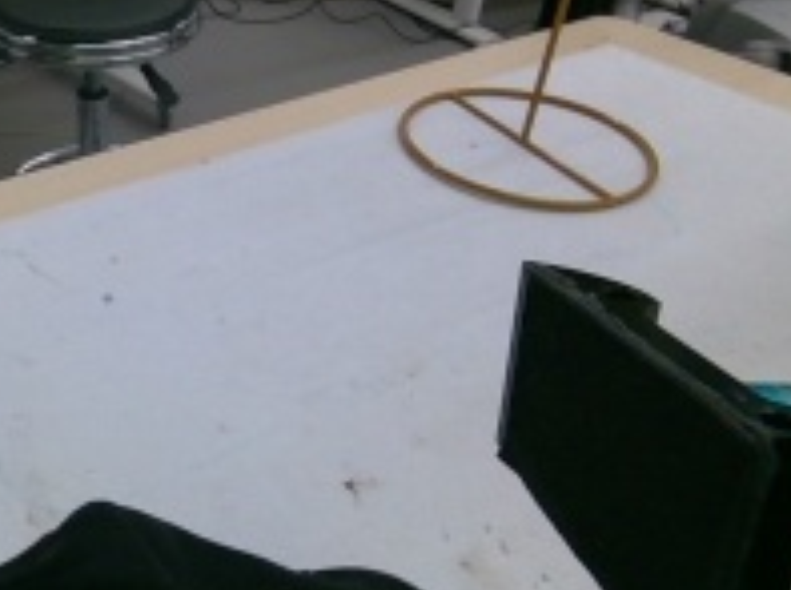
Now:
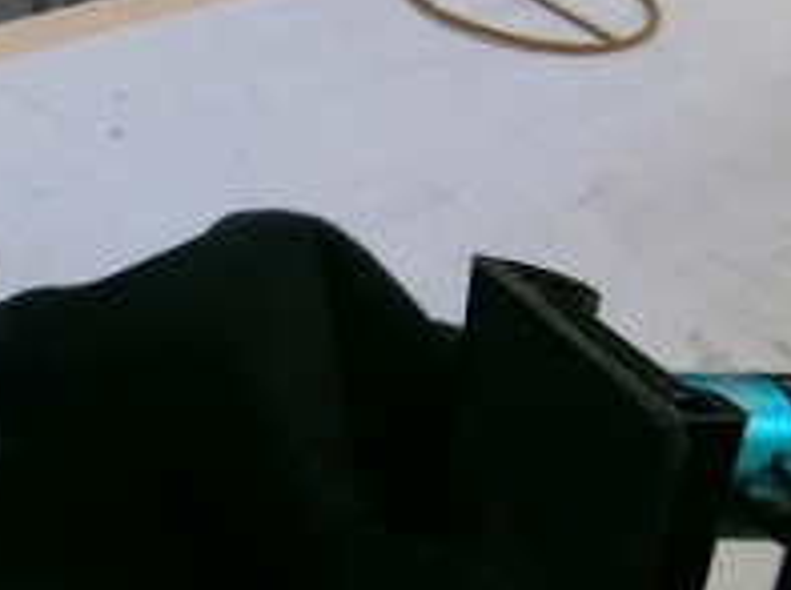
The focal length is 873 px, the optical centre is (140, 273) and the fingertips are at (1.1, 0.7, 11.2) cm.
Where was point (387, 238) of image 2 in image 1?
[355, 416]
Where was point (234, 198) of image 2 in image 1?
[212, 369]
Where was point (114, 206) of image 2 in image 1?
[96, 377]
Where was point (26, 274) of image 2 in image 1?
[4, 448]
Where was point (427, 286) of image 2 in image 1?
[391, 473]
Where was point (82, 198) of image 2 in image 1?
[67, 368]
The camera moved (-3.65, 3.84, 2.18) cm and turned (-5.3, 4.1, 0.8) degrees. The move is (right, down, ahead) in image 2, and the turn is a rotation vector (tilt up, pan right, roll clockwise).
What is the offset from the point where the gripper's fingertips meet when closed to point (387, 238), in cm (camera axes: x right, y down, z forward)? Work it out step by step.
In image 1: (355, 416)
Lens distortion: small
With the camera's turn undone = (355, 416) rotated by (5.3, -4.1, -0.8) degrees = (289, 330)
Shift in x = 289 − 387 = -98 px
Pixels from centre = 289 − 140 = 149 px
Depth = (focal length × move right − pixels from centre × move ahead) / shift = (873 × (-3.65) − 149 × 2.18) / (-98) = (-3186.45 − 324.82) / (-98) = -3511.27 / (-98) = 35.8 cm
Right of the camera = (x − centre x) × depth / focal length = (387 − 140) × 35.8 / 873 = 10.1 cm
Down from the camera = (y − centre y) × depth / focal length = (238 − 273) × 35.8 / 873 = -1.4 cm
Offset = (right, down, depth) − fingertips = (10.1, -1.4, 35.8) − (1.1, 0.7, 11.2) = (9.0, -2.1, 24.6) cm
Is that point where the fingertips would close? no
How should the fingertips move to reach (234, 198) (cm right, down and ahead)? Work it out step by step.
In image 1: (212, 369)
Lens distortion: small
With the camera's turn undone = (212, 369) rotated by (5.3, -4.1, -0.8) degrees = (150, 287)
Shift in y = 287 − 198 = 89 px
Pixels from centre = 287 − 273 = 14 px
Depth = (focal length × move down − pixels from centre × move ahead) / shift = (873 × 3.84 − 14 × 2.18) / 89 = (3352.32 − 30.52) / 89 = 3321.8 / 89 = 37.3 cm
Right of the camera = (x − centre x) × depth / focal length = (234 − 140) × 37.3 / 873 = 4.0 cm
Down from the camera = (y − centre y) × depth / focal length = (198 − 273) × 37.3 / 873 = -3.2 cm
Offset = (right, down, depth) − fingertips = (4.0, -3.2, 37.3) − (1.1, 0.7, 11.2) = (2.9, -3.9, 26.1) cm
Is that point where the fingertips would close? no
